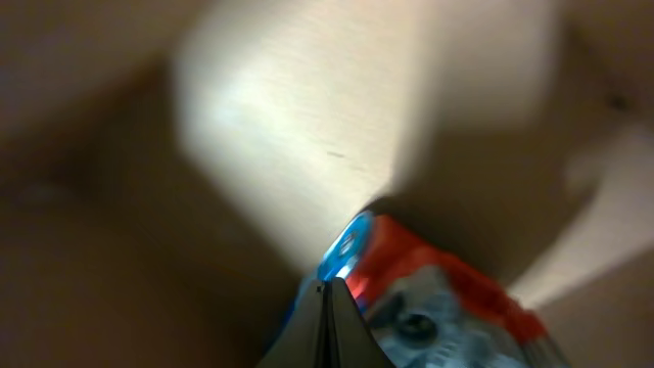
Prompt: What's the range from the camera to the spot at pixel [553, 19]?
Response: 11.1 centimetres.

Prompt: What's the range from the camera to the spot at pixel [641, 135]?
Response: 12.0 centimetres.

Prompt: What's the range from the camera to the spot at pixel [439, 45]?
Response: 11.6 centimetres.

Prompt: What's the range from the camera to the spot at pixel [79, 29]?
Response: 12.6 centimetres.

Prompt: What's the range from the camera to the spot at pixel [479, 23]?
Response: 11.3 centimetres.

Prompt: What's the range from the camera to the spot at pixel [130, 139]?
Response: 13.8 centimetres.

